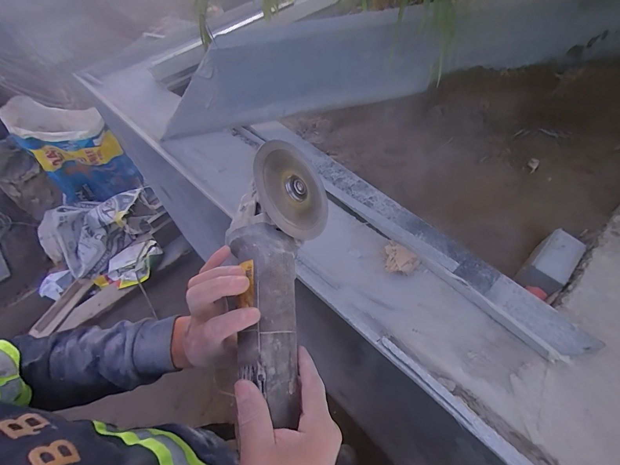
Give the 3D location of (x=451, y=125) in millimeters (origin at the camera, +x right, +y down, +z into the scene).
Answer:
(357, -271, 784)

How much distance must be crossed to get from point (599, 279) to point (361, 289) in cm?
38.4

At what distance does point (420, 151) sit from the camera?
770mm

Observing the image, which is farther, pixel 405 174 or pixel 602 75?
pixel 602 75

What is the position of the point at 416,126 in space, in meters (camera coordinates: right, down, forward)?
(0.268, -0.268, 0.785)

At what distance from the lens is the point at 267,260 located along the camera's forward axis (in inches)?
11.70

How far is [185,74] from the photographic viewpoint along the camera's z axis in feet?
3.018

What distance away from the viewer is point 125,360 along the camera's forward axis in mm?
339

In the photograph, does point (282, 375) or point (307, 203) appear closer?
point (282, 375)

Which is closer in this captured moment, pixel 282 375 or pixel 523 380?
pixel 282 375

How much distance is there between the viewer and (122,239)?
5.950 ft

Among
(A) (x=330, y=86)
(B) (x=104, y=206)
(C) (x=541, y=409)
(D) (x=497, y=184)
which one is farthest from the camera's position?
(B) (x=104, y=206)

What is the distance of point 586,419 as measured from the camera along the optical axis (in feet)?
1.283

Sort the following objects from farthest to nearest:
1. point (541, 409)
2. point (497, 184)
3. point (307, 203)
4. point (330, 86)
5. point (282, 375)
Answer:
1. point (330, 86)
2. point (497, 184)
3. point (541, 409)
4. point (307, 203)
5. point (282, 375)

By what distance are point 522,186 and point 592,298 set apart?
1.032 feet

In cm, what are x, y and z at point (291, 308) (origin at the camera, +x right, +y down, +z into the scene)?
(-1.7, 7.3, 29.5)

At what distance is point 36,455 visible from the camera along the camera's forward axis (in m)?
0.220

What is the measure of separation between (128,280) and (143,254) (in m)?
0.154

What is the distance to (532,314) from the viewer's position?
45.4cm

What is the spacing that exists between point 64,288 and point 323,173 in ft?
6.022

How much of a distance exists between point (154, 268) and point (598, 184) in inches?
73.92

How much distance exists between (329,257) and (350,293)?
0.075 m

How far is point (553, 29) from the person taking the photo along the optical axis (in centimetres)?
83.5
